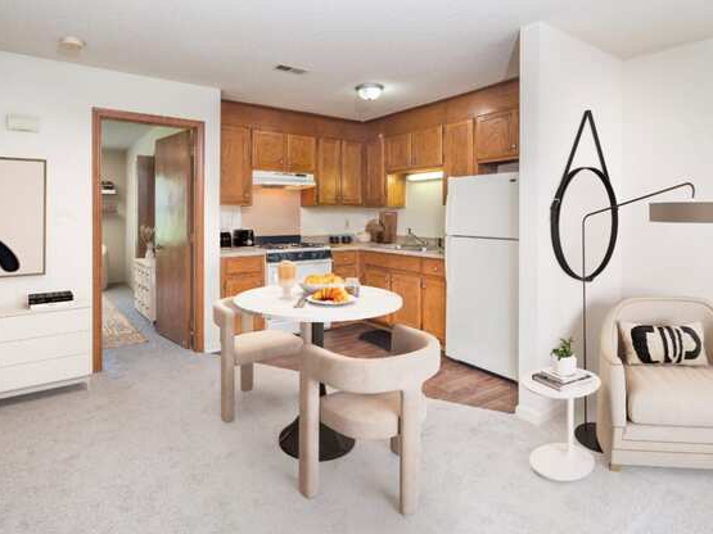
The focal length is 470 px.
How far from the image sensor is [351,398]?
2.22 m

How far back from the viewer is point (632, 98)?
3572mm

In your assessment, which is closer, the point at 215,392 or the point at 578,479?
the point at 578,479

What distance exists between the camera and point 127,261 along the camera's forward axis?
8.35m

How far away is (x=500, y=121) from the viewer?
165 inches

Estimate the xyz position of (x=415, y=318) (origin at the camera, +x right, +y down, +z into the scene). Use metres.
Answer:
(0.58, 0.52, 4.70)

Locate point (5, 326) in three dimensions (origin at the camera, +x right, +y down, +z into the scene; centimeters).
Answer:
(-232, 40, 299)

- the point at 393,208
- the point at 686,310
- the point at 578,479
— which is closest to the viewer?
the point at 578,479

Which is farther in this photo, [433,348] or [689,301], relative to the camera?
[689,301]

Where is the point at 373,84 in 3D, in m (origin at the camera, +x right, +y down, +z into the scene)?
(0.14, -1.61, 4.16)

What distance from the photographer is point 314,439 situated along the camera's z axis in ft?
6.91

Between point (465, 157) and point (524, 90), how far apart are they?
4.96 feet

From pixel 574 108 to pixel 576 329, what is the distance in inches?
58.5

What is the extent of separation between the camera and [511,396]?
11.3 feet

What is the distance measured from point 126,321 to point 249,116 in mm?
2826

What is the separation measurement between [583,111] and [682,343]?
63.0 inches

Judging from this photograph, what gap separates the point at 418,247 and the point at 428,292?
2.55ft

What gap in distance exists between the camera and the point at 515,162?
436 cm

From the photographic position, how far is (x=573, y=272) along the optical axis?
3228 mm

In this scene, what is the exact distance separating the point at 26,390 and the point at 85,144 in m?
1.89

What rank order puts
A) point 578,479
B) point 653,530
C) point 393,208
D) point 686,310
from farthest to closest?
point 393,208 > point 686,310 > point 578,479 > point 653,530

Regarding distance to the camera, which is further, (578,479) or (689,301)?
(689,301)

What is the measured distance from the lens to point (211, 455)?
8.20ft
